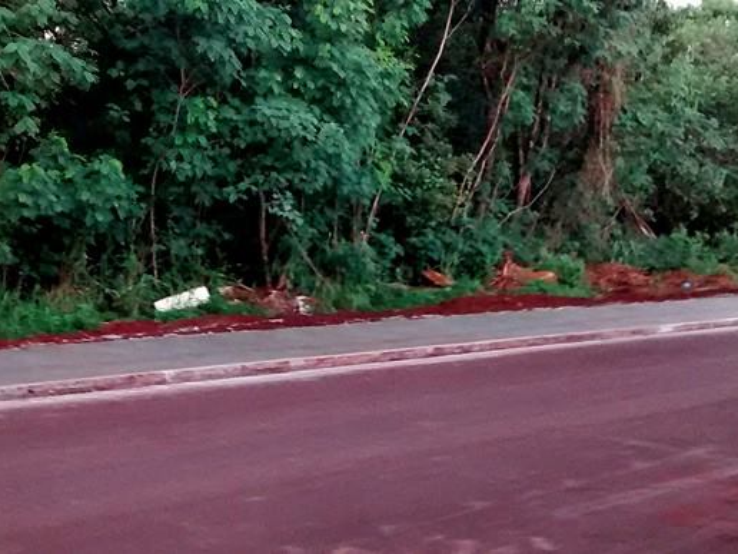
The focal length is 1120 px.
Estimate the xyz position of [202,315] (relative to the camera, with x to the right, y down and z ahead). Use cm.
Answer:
(-230, 53, 1534)

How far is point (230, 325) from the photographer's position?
14.5 metres

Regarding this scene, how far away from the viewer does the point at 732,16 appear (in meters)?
37.6

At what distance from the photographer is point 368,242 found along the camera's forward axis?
65.9 feet

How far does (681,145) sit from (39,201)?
677 inches

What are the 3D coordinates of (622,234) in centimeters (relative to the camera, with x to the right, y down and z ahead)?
(594, -101, 2672)

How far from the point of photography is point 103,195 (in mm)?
14104

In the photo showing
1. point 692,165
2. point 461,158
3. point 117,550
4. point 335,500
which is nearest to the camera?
point 117,550

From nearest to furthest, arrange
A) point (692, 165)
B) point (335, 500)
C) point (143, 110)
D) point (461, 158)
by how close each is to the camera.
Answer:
point (335, 500), point (143, 110), point (461, 158), point (692, 165)

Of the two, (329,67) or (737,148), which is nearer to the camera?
(329,67)

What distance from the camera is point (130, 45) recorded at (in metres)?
15.3

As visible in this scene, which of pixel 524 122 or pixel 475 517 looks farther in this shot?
pixel 524 122

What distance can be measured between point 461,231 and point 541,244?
10.0 ft

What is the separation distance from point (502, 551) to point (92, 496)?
8.05ft

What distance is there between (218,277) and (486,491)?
34.8 ft

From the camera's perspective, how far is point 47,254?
15329mm

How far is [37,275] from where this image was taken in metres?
15.3

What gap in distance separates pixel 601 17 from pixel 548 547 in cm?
1768

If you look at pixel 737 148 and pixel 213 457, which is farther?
pixel 737 148

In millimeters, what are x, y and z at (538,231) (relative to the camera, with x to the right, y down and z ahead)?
(3706, -1005, 24879)

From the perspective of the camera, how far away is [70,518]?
19.9 ft

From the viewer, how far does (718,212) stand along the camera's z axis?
29.8 metres

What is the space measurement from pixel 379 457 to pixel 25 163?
833 cm
